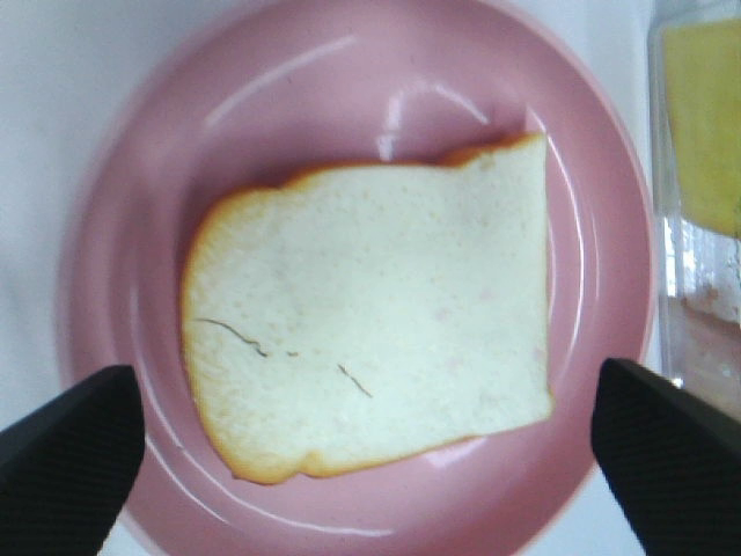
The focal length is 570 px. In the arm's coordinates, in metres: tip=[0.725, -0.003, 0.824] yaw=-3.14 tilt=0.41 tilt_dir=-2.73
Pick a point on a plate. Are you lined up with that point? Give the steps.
Plate: at (284, 87)
Where the gripper would land: (291, 318)
Offset right in the image ≈ 0.004 m
Offset up in the image ≈ 0.070 m
Image right, in the arm's axes = (cos(yaw), sin(yaw)) = (cos(-3.14), sin(-3.14)) = (-1.000, -0.002)
Image up, in the arm's axes = (-sin(yaw), cos(yaw)) = (0.002, -1.000)
Move = offset right · image right + offset up · image up = 0.004 · (-1.000, -0.002) + 0.070 · (0.002, -1.000) = (-0.004, -0.070) m
New position = tip + move = (0.725, -0.003) + (-0.004, -0.070) = (0.721, -0.073) m
Distance to move = √((-0.004)² + (-0.070)²) = 0.070 m
Lined up (within 0.02 m)? 0.070 ≥ 0.02, so no
